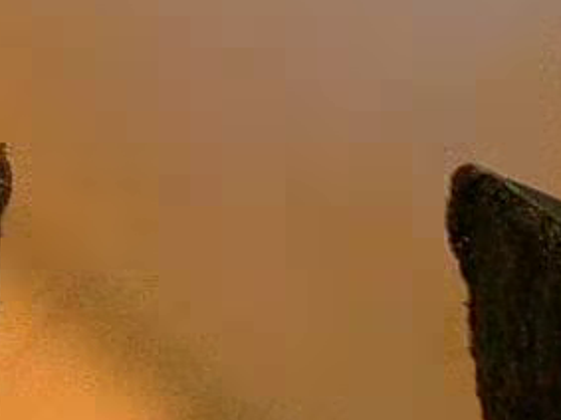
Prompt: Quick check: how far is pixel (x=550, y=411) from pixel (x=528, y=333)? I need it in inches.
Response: 0.3

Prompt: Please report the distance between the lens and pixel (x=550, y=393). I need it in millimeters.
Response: 95

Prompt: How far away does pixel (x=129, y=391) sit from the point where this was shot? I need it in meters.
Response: 0.830

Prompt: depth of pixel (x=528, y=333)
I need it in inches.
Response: 3.9

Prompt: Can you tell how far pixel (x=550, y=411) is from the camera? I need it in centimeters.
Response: 9.6

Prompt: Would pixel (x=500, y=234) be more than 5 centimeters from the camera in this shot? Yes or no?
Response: yes

